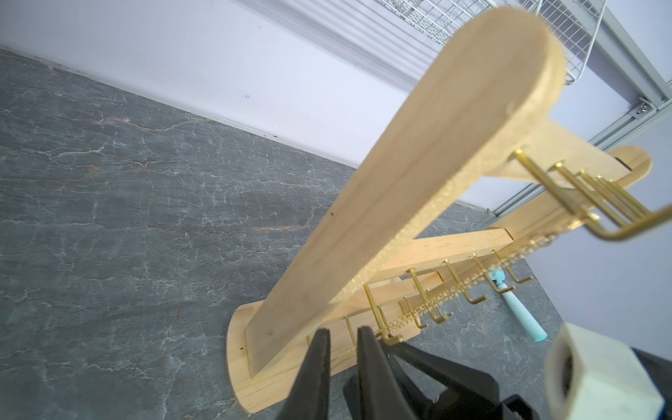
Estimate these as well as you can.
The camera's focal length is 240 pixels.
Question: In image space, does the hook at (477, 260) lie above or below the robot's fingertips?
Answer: above

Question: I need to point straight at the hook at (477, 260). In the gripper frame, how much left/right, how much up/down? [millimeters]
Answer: right 116, down 38

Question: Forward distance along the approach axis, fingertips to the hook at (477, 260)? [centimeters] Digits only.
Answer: 9.5

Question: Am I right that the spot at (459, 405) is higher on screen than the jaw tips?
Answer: no

